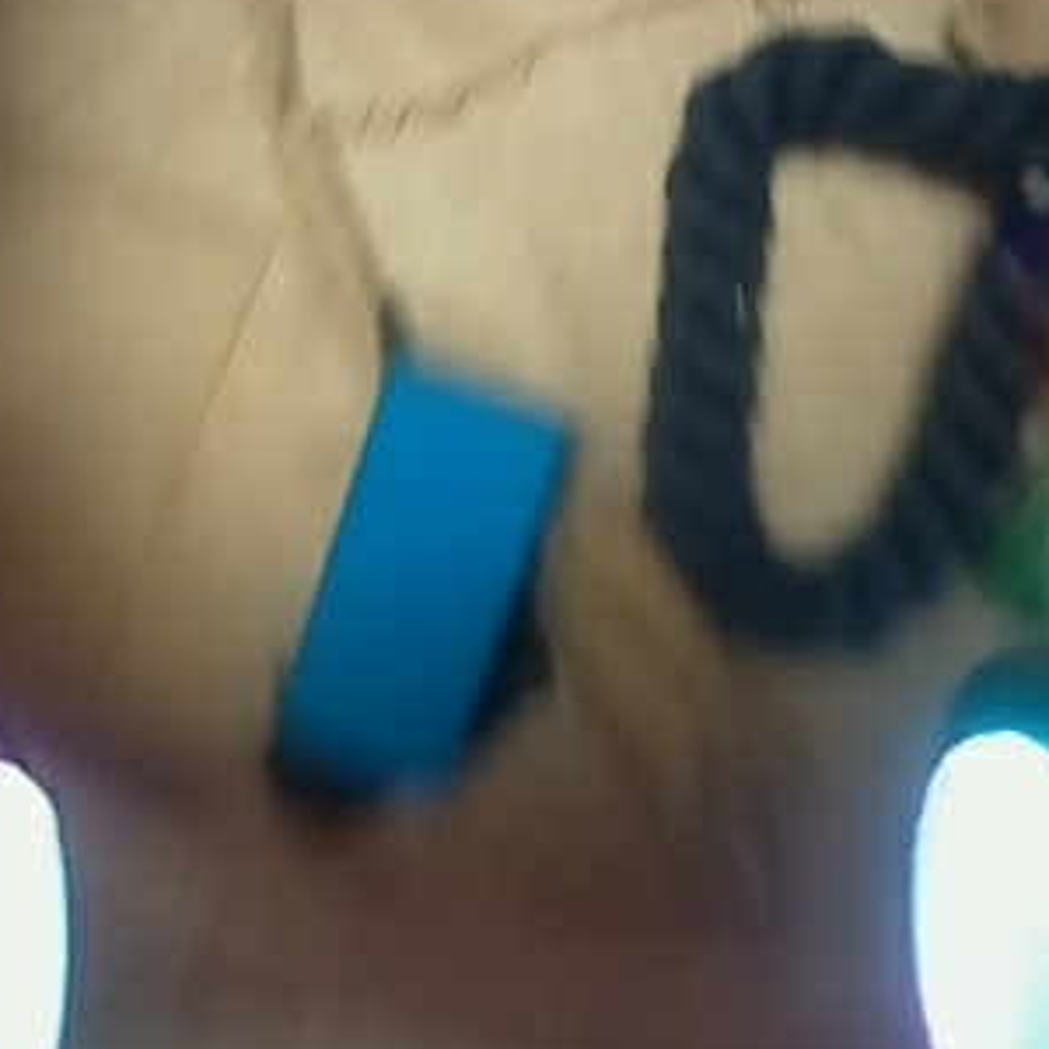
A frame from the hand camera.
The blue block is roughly 3.0 cm across.
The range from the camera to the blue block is 17.3 cm.
